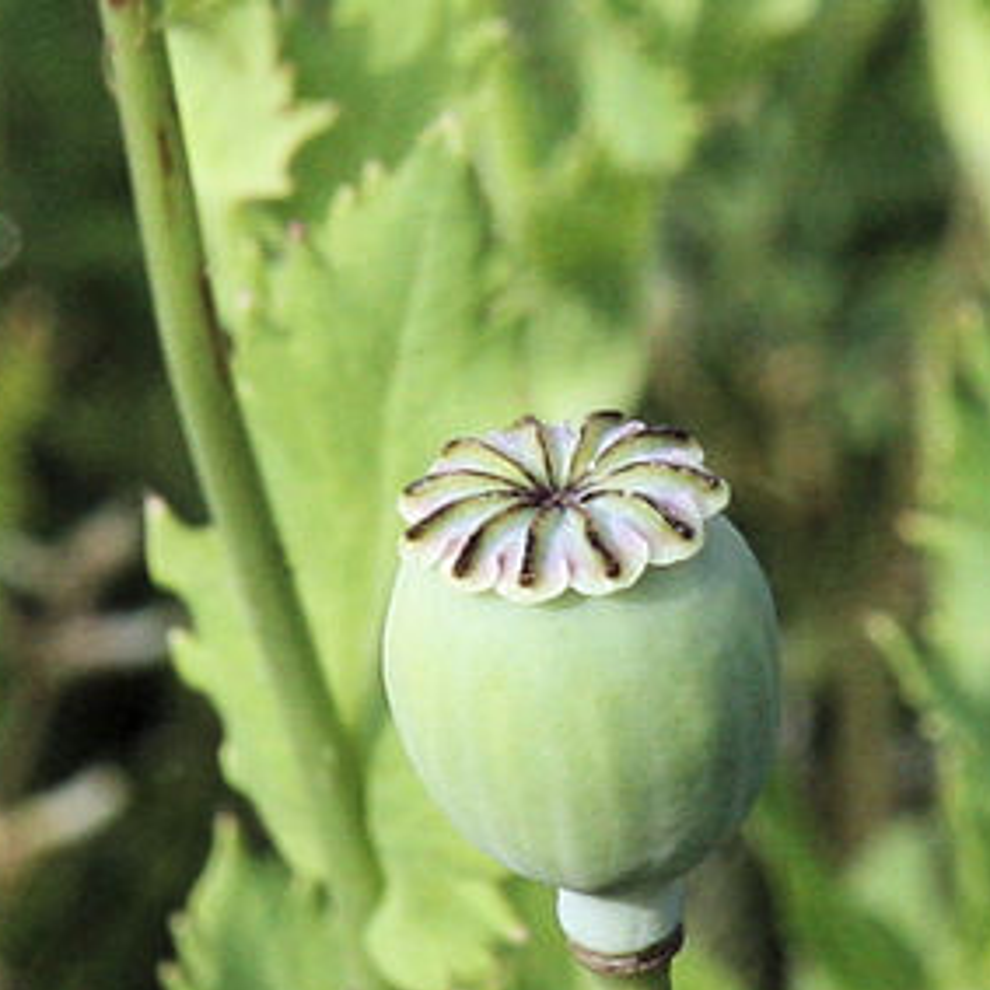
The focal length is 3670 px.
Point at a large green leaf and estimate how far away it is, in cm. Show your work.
Location: (372, 390)
Endpoints: (351, 725), (421, 145)
Size in pixels = √((421 − 351)² + (725 − 145)²) = 584 px
Actual size ≈ 7.2 cm
Depth = focal length × actual size ÷ size in pixels = 3670 × 7.2 ÷ 584 = 45.2 cm
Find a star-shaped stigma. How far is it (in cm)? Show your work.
Location: (561, 505)
Endpoints: (407, 522), (725, 488)
Size in pixels = √((725 − 407)² + (522 − 488)²) = 320 px
Actual size ≈ 2.8 cm
Depth = focal length × actual size ÷ size in pixels = 3670 × 2.8 ÷ 320 = 32.1 cm
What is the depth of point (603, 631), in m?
0.321
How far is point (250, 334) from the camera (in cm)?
44.5
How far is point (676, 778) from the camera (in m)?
0.326
